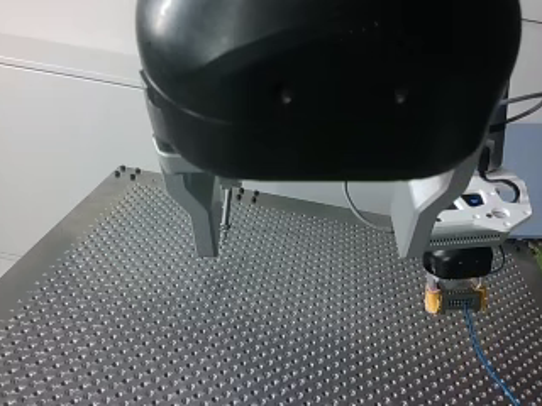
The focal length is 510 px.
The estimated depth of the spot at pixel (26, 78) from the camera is 147.0 centimetres.
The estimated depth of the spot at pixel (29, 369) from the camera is 55.6 centimetres.
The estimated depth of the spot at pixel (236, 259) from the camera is 80.0 centimetres.
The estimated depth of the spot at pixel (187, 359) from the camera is 60.0 centimetres.
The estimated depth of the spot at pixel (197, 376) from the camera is 58.0 centimetres.
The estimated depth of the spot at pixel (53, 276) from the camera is 70.0 centimetres.
